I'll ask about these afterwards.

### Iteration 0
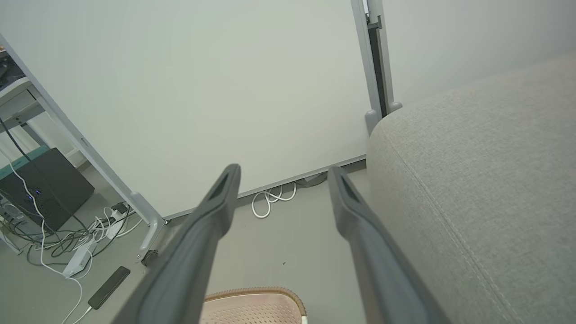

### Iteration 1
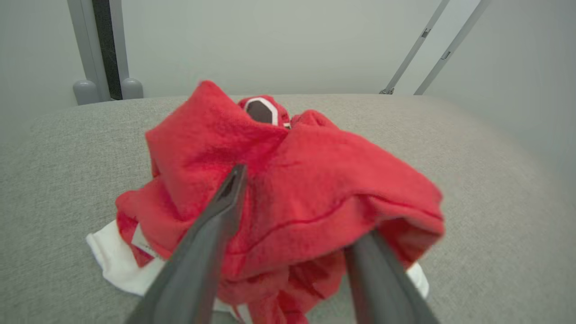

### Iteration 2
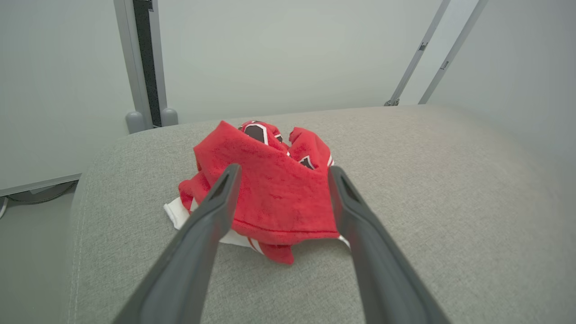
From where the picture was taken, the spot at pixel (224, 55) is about 0.561 m away.
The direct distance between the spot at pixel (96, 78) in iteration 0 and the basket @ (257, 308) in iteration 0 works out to 0.785 m.
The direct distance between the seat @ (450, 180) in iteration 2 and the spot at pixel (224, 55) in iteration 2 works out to 0.565 m.
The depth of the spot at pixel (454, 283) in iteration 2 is 0.216 m.
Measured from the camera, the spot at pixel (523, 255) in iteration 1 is 0.222 m away.
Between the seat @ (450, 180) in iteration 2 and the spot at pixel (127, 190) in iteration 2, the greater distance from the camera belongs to the seat @ (450, 180) in iteration 2.
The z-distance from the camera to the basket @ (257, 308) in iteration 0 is 0.461 m.
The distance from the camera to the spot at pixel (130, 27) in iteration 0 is 0.574 m.
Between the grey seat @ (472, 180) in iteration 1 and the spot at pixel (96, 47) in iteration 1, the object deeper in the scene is the spot at pixel (96, 47) in iteration 1.
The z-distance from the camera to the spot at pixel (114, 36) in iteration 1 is 0.384 m.
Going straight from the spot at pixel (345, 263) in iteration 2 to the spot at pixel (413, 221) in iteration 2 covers 0.118 m.
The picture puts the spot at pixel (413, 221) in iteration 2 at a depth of 0.266 m.
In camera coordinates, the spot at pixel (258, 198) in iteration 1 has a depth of 0.089 m.
